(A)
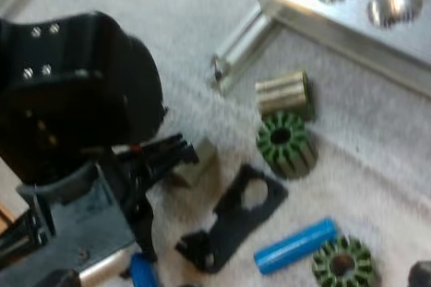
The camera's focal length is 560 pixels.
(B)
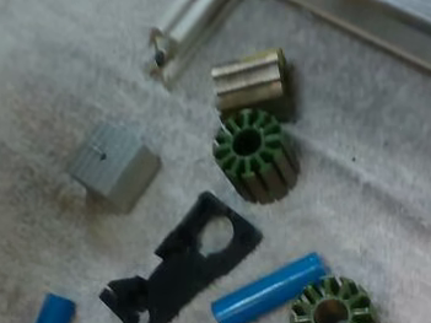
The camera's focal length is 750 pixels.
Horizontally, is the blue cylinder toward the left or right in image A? right
